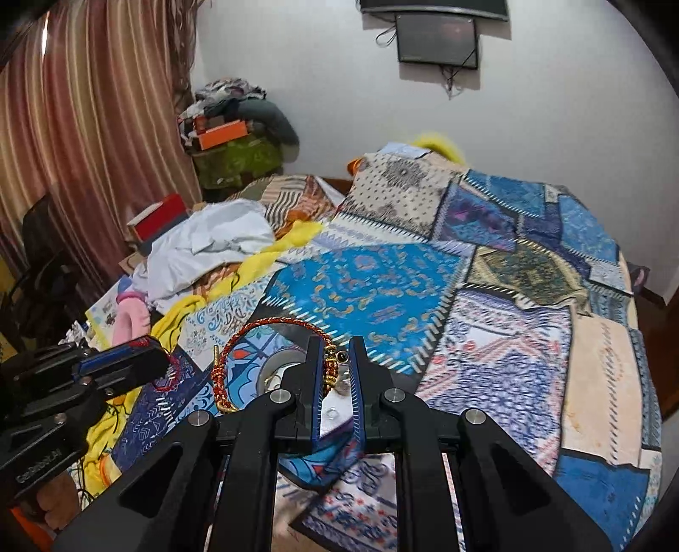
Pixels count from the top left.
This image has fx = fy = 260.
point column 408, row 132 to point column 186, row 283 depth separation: 60.8 cm
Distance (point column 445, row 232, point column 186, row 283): 65.6 cm
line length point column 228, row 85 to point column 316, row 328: 169.7 cm
